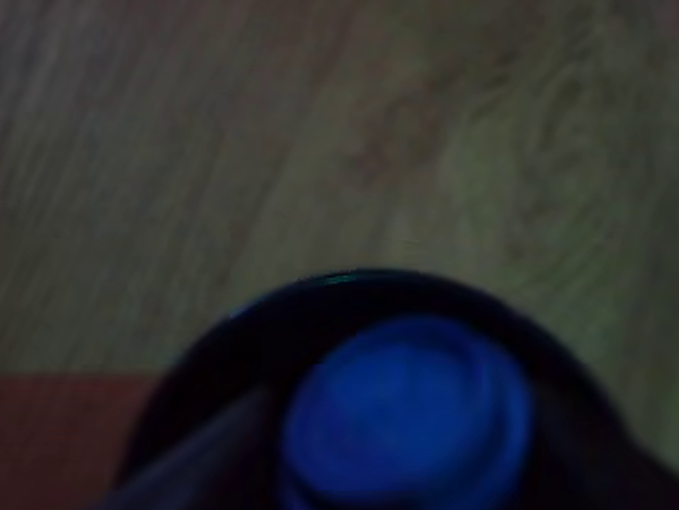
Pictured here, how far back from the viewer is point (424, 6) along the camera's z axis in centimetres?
30.2

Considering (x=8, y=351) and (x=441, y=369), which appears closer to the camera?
(x=441, y=369)

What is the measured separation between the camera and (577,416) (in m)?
0.11

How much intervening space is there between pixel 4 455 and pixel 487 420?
0.16 m

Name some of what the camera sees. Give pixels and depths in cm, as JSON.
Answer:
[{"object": "blue coffee capsule", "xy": [406, 428], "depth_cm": 10.6}]

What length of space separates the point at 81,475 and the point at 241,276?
0.07m

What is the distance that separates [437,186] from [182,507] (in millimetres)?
188

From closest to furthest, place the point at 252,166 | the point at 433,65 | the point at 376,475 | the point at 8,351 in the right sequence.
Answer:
the point at 376,475
the point at 8,351
the point at 252,166
the point at 433,65

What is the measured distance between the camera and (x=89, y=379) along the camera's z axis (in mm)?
238

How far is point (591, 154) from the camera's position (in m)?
0.28

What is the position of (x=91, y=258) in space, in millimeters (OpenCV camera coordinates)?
(-70, 1, 254)

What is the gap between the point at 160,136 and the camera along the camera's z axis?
0.27m

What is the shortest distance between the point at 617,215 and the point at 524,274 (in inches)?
1.44

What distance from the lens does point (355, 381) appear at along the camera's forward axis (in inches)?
4.48

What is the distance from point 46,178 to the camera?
265 mm

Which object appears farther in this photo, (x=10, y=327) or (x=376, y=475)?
(x=10, y=327)

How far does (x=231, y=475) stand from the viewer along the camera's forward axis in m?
0.10

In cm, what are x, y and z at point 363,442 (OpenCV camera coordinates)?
(0.3, 2.2, 10.5)
